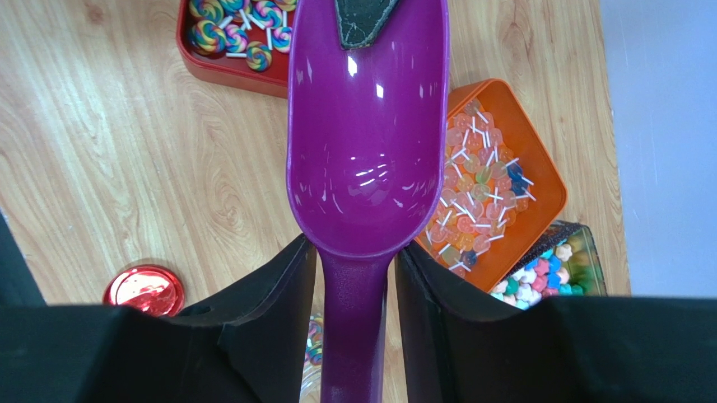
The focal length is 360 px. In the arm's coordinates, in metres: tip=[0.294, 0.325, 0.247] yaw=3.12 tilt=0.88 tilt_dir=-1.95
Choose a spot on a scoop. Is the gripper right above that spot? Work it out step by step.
Scoop: at (367, 93)
Going straight down, the gripper lands at: (266, 201)
Offset right in the image ≈ -0.006 m (as if seen from straight overhead; perspective puts the point's pixel right of the landing spot)
Offset up in the image ≈ 0.054 m
Image right, in the arm's axes = (cos(yaw), sin(yaw)) = (cos(3.12), sin(3.12)) = (-1.000, 0.022)
Image up, in the arm's axes = (-sin(yaw), cos(yaw)) = (-0.022, -1.000)
Move = offset right × image right + offset up × image up = -0.006 × (-1.000, 0.022) + 0.054 × (-0.022, -1.000) = (0.005, -0.054) m
Goal = tip + move = (0.294, 0.325) + (0.005, -0.054) = (0.299, 0.271) m
Length of the move = √(0.005² + (-0.054)²) = 0.054 m
Lined up (within 0.02 m)? 0.054 ≥ 0.02, so no
